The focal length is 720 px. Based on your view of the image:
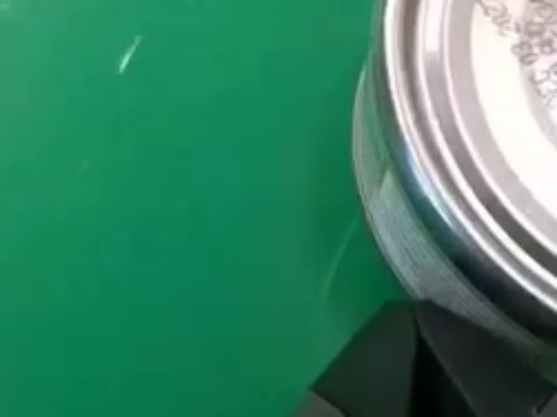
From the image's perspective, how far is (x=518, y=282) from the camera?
0.077m

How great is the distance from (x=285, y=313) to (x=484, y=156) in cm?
4.1

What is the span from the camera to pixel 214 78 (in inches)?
4.67

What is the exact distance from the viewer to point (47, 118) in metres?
0.118

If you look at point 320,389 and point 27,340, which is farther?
point 27,340

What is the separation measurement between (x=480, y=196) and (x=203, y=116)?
5.3 cm

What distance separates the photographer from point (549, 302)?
7.6 cm

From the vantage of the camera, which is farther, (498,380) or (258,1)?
(258,1)

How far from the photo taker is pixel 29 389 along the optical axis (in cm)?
10.6

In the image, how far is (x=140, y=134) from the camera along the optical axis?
0.382 ft

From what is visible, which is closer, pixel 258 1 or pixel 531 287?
pixel 531 287

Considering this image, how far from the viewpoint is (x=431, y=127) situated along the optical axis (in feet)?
0.269

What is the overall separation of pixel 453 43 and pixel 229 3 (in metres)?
0.049

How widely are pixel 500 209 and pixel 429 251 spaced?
0.039ft

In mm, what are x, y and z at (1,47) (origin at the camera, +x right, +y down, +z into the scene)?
(-45, -26, 122)

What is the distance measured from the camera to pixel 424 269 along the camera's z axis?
93 millimetres

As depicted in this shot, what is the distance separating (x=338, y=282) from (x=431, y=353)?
0.027 m

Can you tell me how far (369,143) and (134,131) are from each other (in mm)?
39

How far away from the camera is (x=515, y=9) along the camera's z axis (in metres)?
0.087

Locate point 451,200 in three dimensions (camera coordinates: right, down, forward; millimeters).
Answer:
(20, -1, 80)

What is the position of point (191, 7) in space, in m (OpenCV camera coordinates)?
(-0.014, -0.034, 0.123)
